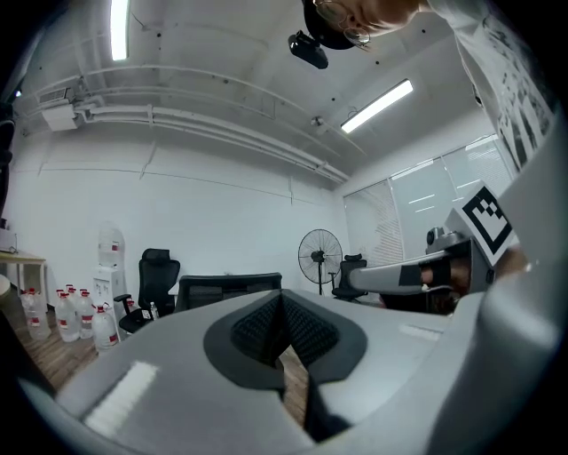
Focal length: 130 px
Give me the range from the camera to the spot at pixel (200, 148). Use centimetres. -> 182.8 cm.
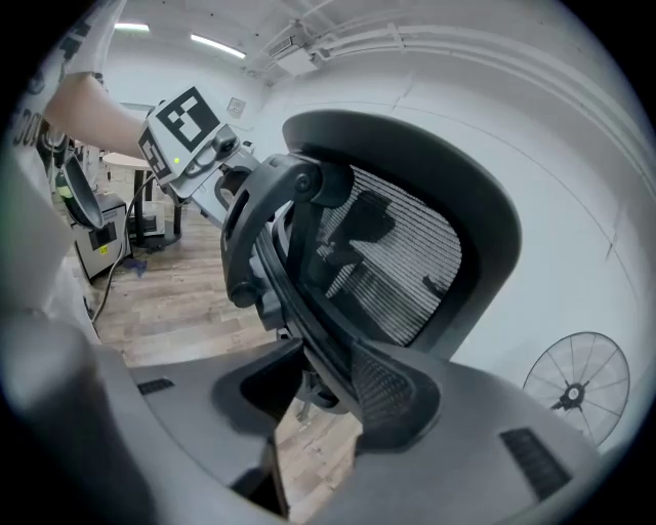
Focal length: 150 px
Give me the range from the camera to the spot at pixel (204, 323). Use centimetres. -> 79.5 cm.
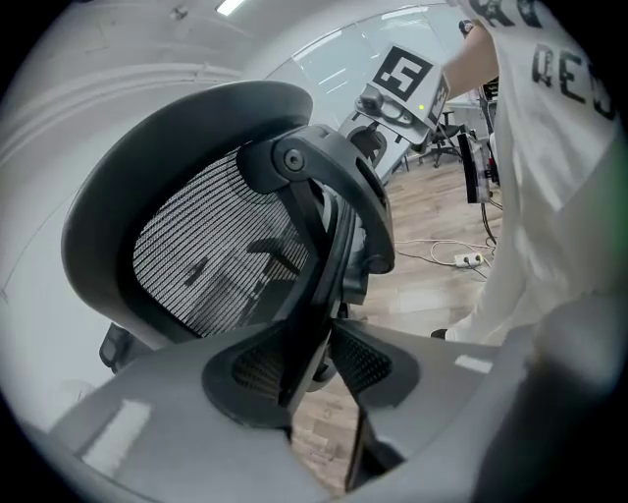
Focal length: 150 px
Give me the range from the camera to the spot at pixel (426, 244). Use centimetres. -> 103.5 cm.
